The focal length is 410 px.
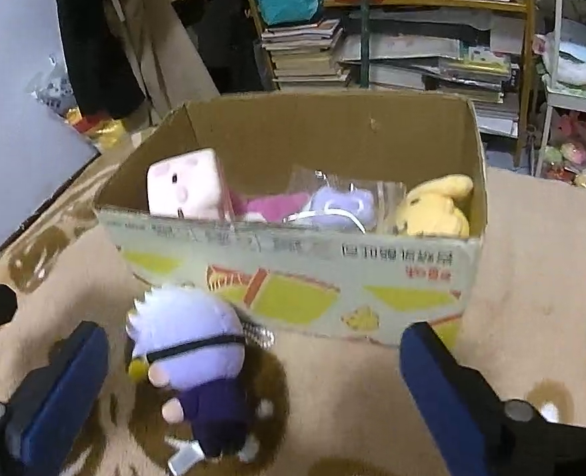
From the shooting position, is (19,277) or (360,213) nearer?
(360,213)

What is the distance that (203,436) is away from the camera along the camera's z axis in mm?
211

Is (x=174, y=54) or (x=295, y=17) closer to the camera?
(x=295, y=17)

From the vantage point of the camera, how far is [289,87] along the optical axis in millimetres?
1061

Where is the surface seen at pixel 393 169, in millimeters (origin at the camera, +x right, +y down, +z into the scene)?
(83, -55, 330)

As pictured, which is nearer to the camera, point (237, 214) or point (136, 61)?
point (237, 214)

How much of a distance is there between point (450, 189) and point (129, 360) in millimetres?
264

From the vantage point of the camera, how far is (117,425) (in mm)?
260

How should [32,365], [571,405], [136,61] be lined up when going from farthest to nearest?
1. [136,61]
2. [32,365]
3. [571,405]

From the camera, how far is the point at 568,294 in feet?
0.863

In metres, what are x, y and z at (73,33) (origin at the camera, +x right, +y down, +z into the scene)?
(-0.552, -0.520, 0.844)

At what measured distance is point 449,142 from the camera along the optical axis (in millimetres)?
296

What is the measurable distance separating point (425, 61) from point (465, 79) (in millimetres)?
107

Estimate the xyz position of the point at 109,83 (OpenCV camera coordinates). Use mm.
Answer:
(-481, -408, 954)

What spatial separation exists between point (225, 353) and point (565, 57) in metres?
0.813

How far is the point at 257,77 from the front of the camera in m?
1.120

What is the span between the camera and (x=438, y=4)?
759 millimetres

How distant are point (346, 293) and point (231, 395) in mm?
88

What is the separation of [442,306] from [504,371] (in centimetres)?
7.9

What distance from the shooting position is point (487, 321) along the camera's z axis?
0.268m

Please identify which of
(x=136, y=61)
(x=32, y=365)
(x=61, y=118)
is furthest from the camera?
(x=61, y=118)

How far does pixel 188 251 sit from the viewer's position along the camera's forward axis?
0.821ft

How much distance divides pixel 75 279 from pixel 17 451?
1.146ft
